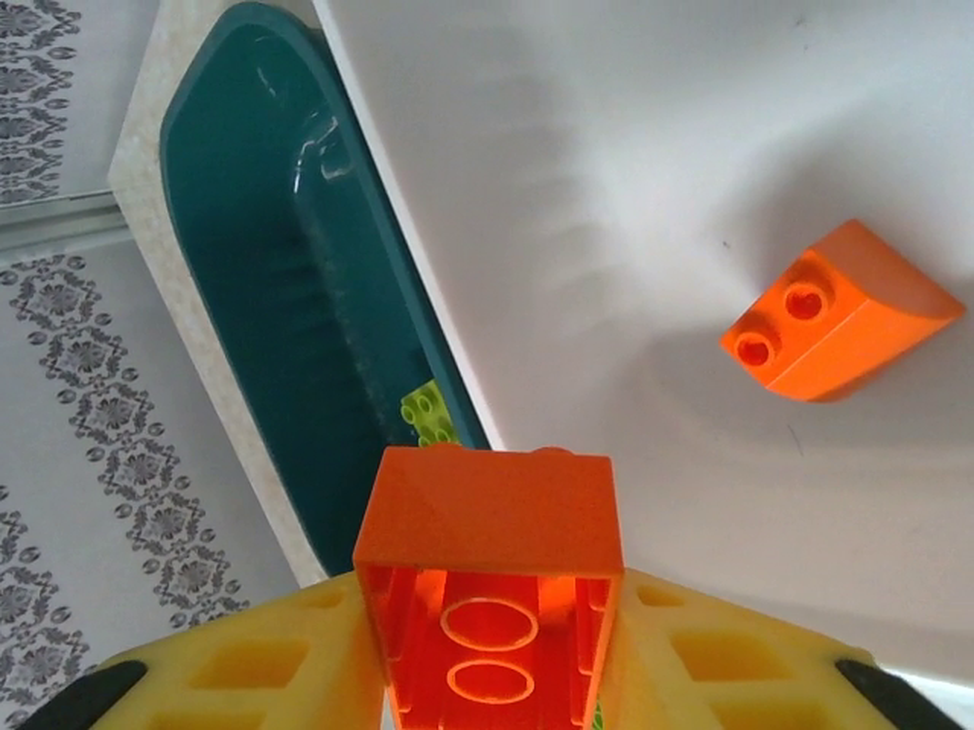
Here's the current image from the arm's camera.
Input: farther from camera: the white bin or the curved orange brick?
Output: That's the white bin.
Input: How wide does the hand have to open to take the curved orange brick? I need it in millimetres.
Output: About 41mm, judging by the image.
